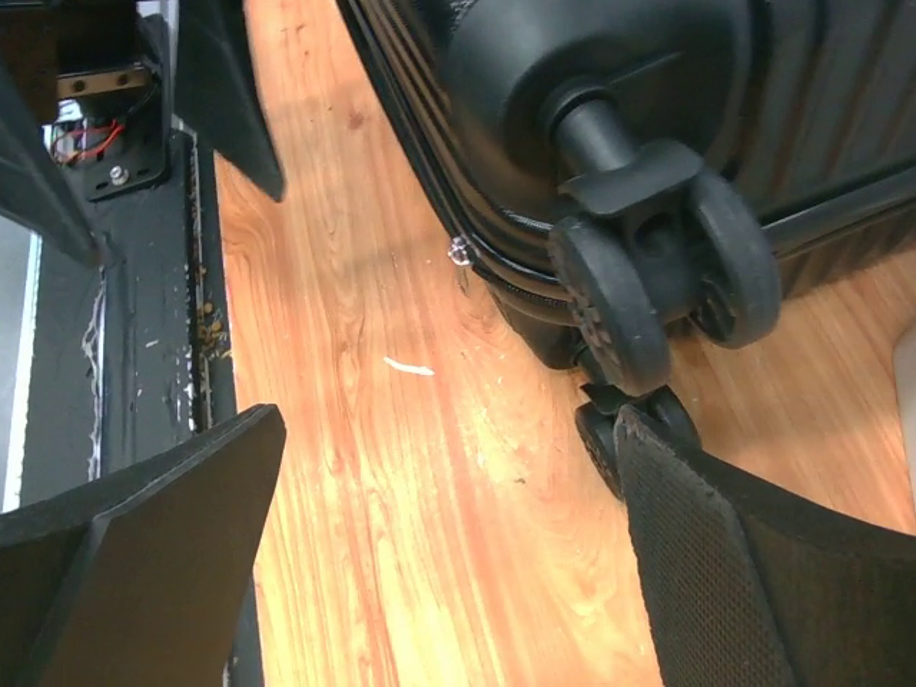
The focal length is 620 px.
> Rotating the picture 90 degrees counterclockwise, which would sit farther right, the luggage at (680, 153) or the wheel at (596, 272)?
The wheel
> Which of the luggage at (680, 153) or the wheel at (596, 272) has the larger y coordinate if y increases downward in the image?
The wheel
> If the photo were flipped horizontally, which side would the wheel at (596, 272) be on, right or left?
Left
